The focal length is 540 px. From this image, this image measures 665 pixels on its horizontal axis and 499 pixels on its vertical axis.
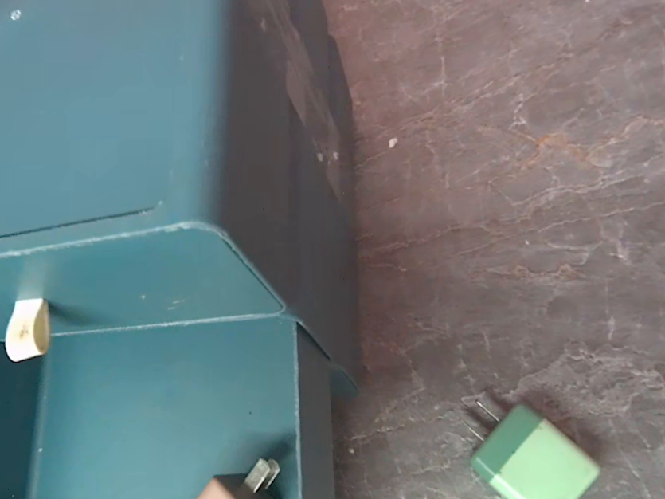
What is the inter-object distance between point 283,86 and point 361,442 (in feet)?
0.670

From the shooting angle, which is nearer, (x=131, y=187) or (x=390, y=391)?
(x=131, y=187)

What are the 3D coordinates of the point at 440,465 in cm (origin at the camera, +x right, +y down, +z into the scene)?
(5.8, 11.5, 31.2)

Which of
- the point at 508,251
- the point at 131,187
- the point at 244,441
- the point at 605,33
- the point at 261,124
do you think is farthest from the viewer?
the point at 605,33

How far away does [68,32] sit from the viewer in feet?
0.617

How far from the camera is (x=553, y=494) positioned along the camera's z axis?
27.3 cm

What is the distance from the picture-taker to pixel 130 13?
0.599 ft

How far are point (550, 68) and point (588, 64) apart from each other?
0.021 m

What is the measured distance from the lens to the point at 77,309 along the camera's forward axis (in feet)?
0.634

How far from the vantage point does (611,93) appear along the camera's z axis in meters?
0.380

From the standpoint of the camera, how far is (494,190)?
14.60 inches

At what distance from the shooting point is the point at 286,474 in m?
0.250

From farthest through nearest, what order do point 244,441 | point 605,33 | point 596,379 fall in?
point 605,33 → point 596,379 → point 244,441

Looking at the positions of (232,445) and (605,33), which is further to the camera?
(605,33)

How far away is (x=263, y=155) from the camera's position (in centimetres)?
18.1

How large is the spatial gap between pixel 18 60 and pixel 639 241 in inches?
12.95

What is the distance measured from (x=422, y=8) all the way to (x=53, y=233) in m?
0.368

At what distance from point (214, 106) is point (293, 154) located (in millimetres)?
69

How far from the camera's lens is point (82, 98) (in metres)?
0.173

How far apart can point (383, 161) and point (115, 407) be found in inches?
9.43

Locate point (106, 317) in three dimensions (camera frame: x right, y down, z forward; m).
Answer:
(-0.092, 0.025, 0.203)

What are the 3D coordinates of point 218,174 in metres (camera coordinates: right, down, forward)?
(-0.032, -0.019, 0.146)

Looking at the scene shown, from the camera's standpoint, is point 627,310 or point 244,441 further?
point 627,310
